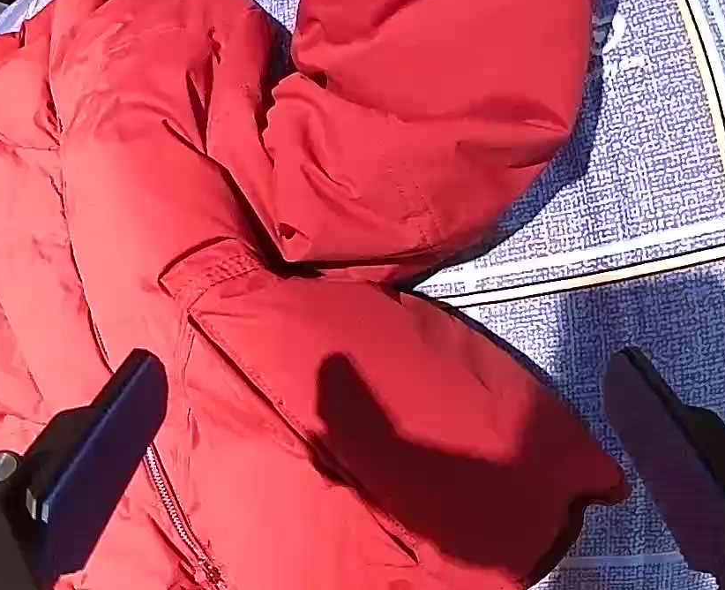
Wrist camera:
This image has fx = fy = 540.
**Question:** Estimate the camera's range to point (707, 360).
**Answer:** 21.8 cm

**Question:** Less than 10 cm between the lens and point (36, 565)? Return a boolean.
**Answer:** True

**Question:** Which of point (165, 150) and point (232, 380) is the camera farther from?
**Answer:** Point (165, 150)

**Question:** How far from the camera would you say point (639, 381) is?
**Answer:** 9.7 cm

